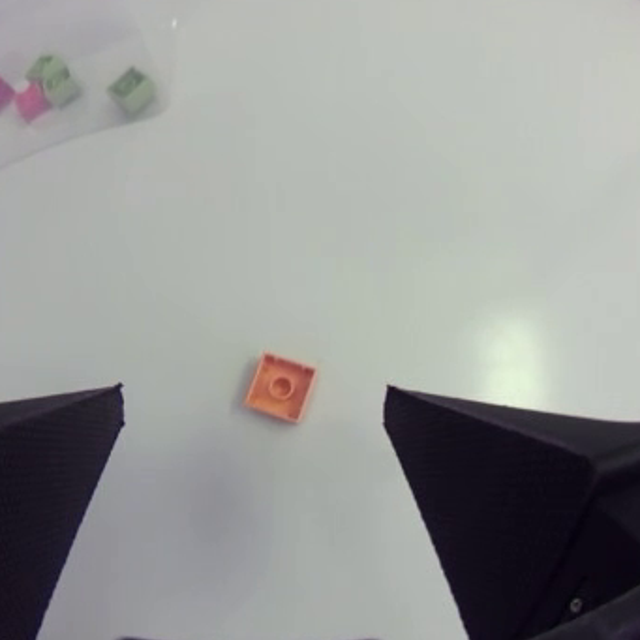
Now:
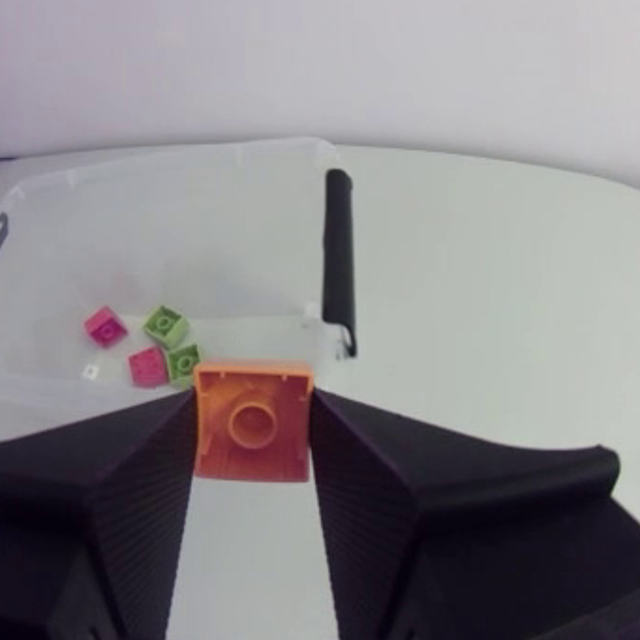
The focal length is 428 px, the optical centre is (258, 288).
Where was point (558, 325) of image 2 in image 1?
[396, 0]
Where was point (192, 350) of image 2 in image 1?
[63, 71]
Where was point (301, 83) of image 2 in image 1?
out of view
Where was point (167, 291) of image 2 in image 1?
[43, 43]
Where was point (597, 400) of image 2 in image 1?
[450, 44]
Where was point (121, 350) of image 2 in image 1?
[11, 105]
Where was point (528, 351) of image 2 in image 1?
[366, 15]
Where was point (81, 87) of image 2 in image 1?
out of view
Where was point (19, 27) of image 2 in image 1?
out of view
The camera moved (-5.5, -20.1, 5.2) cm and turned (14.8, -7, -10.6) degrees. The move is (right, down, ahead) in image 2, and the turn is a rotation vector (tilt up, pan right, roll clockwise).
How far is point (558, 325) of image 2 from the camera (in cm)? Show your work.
Match in image 1: (396, 0)
Lens distortion: too large to triangulate
Depth by eye ~ 33.5 cm
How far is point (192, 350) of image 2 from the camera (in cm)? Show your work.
Match in image 1: (63, 71)
Lens distortion: too large to triangulate
Depth by eye ~ 37.7 cm
